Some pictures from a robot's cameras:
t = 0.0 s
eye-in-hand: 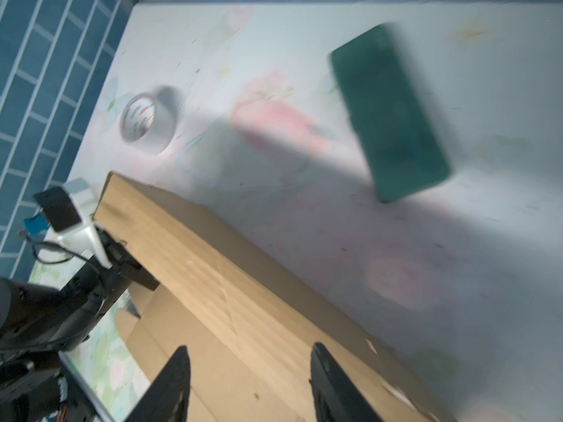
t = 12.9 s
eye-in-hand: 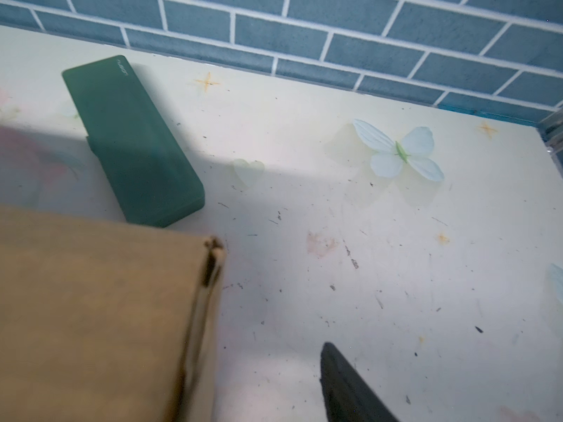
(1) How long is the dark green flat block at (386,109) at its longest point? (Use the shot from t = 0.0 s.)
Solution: Roughly 198mm at its longest.
